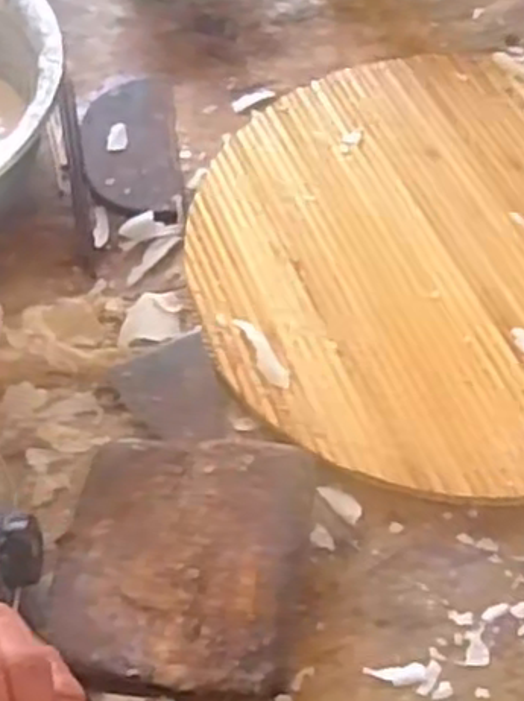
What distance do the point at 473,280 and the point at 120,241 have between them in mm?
278

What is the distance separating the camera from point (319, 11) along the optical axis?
3.106ft

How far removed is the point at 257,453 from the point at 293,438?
3.4cm

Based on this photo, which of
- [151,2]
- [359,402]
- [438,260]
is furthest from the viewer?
[151,2]

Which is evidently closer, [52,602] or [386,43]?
[52,602]

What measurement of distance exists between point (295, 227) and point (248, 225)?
3.7 centimetres

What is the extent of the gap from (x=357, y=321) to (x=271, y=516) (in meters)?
0.179

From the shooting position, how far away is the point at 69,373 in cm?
69.2

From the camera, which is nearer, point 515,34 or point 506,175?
point 506,175

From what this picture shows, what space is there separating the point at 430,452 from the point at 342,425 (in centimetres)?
6.3

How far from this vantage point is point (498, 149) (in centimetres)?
79.7

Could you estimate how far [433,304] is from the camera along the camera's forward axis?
0.705 m

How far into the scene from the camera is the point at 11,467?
0.659 metres

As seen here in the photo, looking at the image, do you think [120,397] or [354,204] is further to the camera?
[354,204]

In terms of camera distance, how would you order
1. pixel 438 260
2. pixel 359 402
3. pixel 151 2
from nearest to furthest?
pixel 359 402
pixel 438 260
pixel 151 2

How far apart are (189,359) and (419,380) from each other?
0.166 meters

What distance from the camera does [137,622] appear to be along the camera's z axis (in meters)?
0.576

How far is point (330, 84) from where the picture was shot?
0.862 meters

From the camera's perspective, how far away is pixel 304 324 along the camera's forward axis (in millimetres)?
707

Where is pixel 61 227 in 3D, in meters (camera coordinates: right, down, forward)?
(-0.159, -0.099, 0.789)

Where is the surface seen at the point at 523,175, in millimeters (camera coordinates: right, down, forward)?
(216, -144, 778)

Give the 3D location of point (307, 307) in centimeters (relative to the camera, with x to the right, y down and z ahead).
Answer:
(3.4, -3.2, 71.6)

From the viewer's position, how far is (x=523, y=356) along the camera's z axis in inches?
26.33
